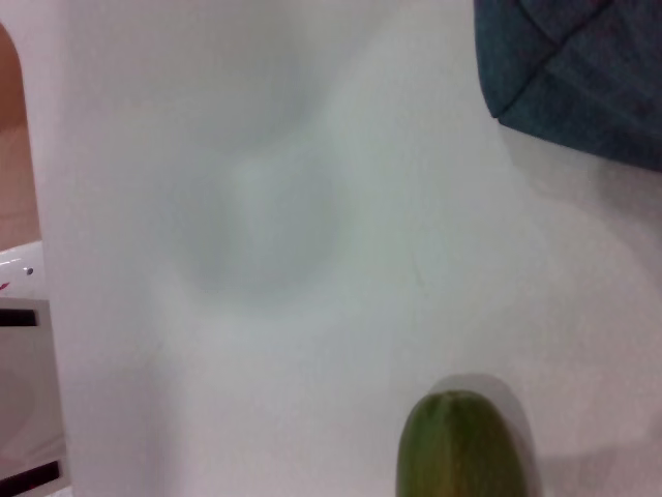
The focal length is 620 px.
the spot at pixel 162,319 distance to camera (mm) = 242
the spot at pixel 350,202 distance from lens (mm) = 235
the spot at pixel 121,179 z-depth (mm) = 249
